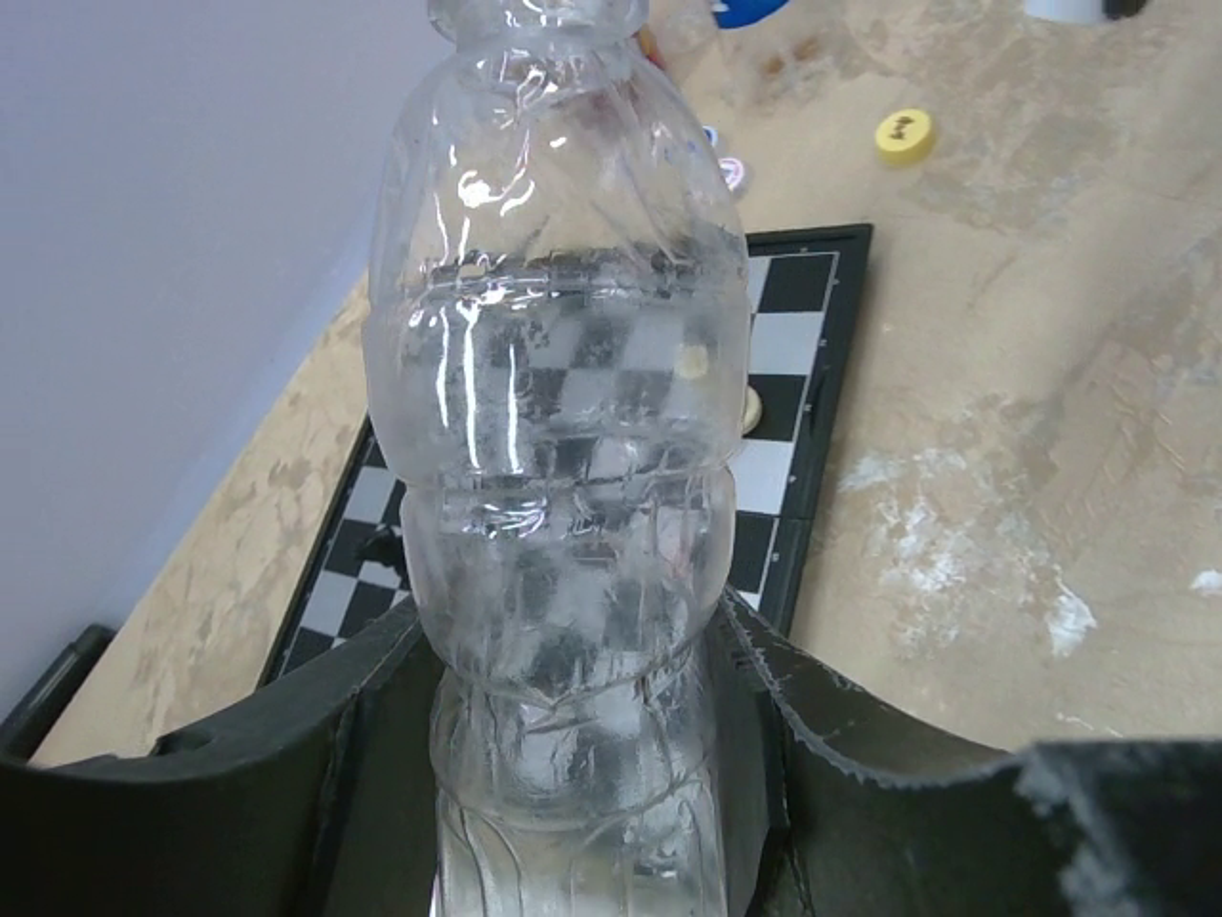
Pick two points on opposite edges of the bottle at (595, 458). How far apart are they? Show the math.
True span ≈ 4.7 cm
Edges: (386, 458), (726, 458)
Apparent span = 726 - 386 = 340 px
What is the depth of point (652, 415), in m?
0.094
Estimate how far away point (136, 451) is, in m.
0.580
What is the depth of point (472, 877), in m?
0.106
